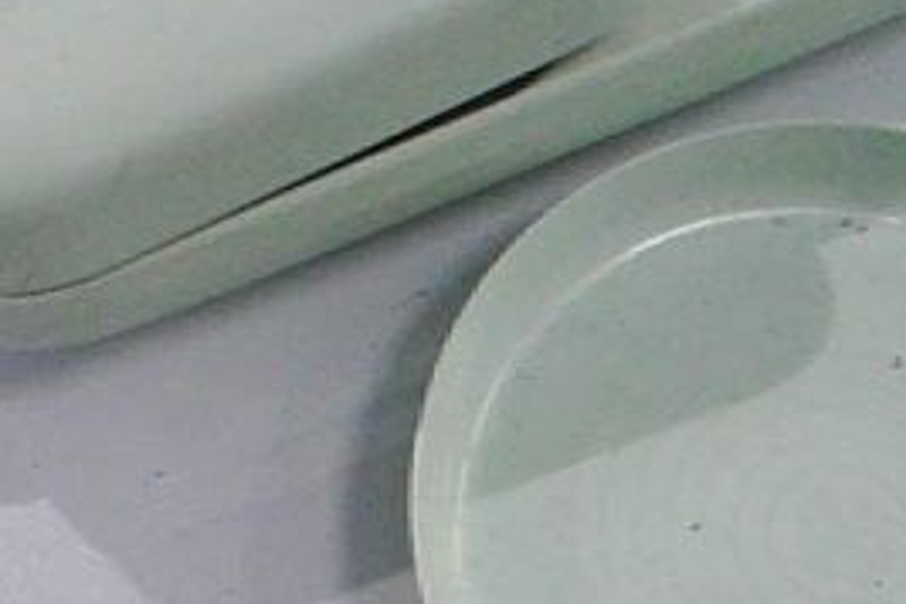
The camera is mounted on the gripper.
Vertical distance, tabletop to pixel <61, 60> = 93 mm
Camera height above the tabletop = 335 mm
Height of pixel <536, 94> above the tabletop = 59 mm
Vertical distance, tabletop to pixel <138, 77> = 93 mm
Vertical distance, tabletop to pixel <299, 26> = 95 mm
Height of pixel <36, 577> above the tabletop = 0 mm
